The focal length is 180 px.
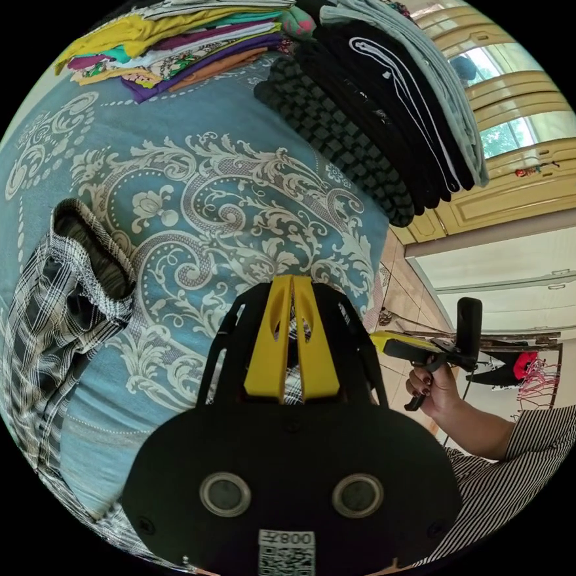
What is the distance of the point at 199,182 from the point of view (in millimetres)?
224

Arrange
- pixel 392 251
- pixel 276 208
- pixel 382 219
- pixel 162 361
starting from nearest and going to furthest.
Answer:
pixel 162 361 < pixel 276 208 < pixel 382 219 < pixel 392 251

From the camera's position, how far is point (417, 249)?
154.8 centimetres

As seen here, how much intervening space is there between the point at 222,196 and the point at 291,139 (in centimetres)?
20.3

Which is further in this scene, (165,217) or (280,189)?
(280,189)

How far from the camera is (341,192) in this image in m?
0.34

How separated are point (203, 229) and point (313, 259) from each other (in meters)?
0.18

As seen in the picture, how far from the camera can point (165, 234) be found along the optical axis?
0.20 m

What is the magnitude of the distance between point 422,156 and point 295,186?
287mm

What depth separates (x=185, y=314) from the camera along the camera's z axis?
0.693 feet

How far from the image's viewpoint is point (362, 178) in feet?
1.11

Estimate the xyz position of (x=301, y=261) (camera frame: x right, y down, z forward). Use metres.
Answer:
(0.021, -0.042, 0.290)

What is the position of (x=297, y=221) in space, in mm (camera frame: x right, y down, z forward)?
(16, -110, 293)

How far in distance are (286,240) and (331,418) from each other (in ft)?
0.85

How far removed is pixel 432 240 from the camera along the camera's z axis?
4.540 feet

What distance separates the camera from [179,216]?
0.21 meters

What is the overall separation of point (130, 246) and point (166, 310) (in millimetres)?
98

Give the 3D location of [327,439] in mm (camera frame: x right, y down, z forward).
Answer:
(12, 45, 43)

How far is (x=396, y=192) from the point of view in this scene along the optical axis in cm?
33.5

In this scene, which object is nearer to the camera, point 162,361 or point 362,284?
point 162,361

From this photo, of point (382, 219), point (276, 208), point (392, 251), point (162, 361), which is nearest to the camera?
point (162, 361)

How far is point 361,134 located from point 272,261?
12.27 inches

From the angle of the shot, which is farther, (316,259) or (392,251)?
(392,251)
